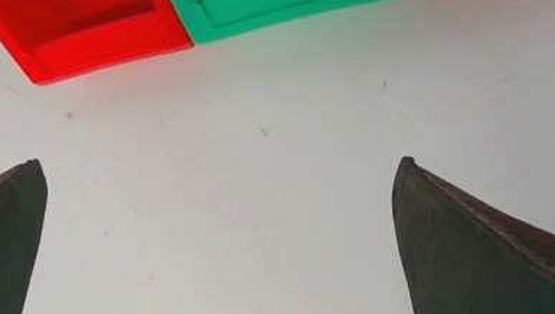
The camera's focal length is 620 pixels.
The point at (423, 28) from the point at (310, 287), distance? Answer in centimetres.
They're about 15.7 cm apart.
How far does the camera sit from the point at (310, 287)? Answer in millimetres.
Depth: 357 mm.
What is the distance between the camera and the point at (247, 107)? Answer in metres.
I'd estimate 0.378 m.
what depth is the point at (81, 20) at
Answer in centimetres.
It's 42.1 cm away.
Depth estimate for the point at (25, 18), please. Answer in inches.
About 15.1 in from the camera.
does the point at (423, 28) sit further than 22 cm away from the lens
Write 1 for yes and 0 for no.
1
